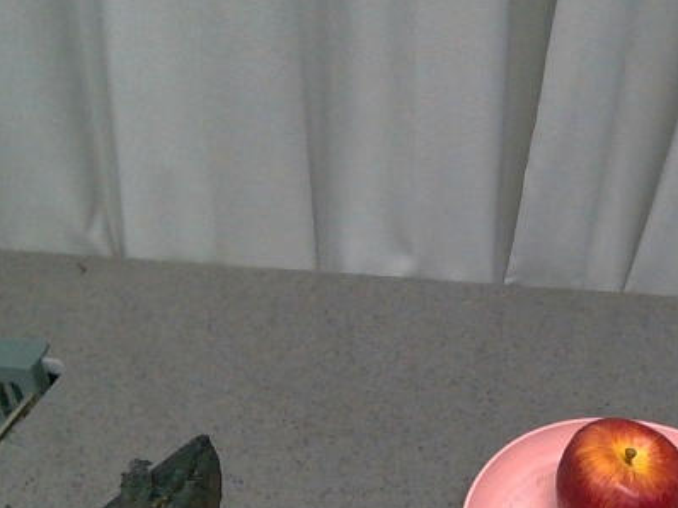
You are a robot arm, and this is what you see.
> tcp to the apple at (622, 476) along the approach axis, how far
About 21.4 centimetres.
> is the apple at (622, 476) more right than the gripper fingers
Yes.
